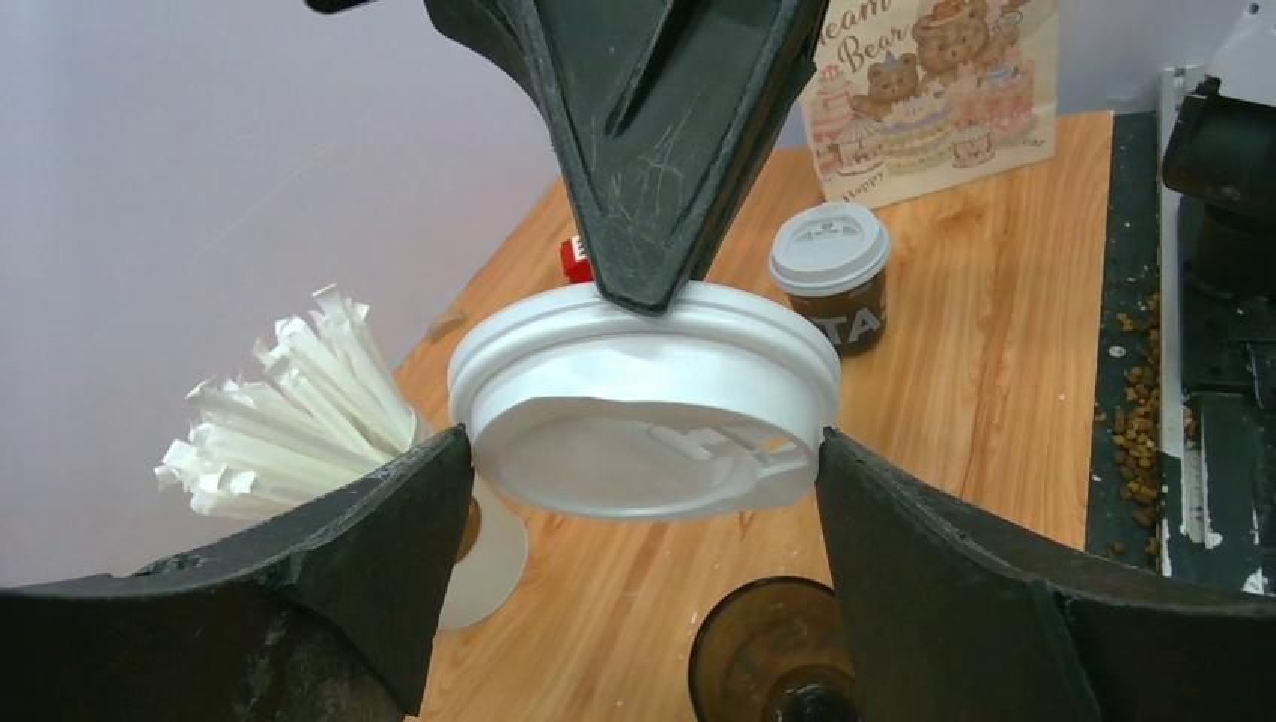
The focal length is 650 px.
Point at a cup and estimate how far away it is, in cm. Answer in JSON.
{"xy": [831, 251], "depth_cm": 47.3}
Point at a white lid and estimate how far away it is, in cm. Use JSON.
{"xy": [640, 417], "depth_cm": 12.5}
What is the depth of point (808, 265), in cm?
47.3
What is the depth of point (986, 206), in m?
0.598
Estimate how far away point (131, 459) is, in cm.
57.8
